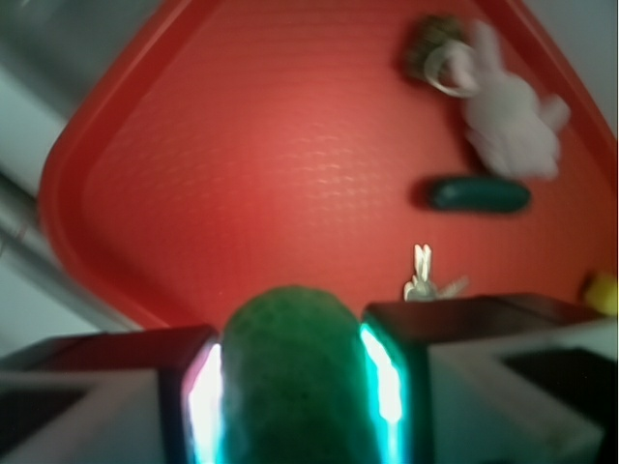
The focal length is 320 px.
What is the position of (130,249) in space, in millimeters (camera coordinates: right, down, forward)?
(-98, 8, 188)

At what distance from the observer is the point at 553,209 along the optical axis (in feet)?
0.722

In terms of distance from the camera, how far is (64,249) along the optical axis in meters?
0.168

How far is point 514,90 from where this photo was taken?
0.524ft

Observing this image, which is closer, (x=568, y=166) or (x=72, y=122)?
(x=72, y=122)

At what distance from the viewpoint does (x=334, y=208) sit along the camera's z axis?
0.652 ft

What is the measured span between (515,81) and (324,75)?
0.103 meters

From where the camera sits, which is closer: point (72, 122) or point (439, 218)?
point (72, 122)

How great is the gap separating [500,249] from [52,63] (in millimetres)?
313

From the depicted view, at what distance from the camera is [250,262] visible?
19.8cm

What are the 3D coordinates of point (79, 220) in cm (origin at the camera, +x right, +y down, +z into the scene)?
(-12.3, -0.9, 17.7)

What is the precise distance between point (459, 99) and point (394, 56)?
50mm

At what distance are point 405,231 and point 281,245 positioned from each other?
0.267ft

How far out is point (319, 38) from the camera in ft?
0.589

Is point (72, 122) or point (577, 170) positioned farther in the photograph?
point (577, 170)

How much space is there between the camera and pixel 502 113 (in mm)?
166

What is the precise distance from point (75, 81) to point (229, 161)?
0.336ft

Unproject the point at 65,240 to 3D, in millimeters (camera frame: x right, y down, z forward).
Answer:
(-125, 2, 167)

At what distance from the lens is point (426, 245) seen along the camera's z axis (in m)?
0.211

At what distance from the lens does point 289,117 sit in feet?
0.609

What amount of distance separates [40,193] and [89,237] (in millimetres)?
34
